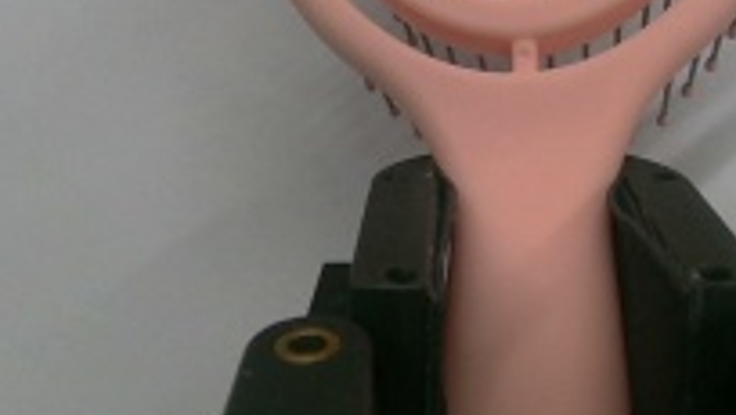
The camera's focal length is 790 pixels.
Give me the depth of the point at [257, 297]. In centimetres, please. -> 13.5 centimetres.
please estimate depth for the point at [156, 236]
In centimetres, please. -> 14.2 centimetres.
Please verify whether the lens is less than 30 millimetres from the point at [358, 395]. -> Nope.
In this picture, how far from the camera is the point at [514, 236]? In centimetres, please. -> 8.1 centimetres.
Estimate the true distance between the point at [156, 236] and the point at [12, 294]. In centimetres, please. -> 2.6 centimetres.
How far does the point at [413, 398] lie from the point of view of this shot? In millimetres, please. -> 71 millimetres.
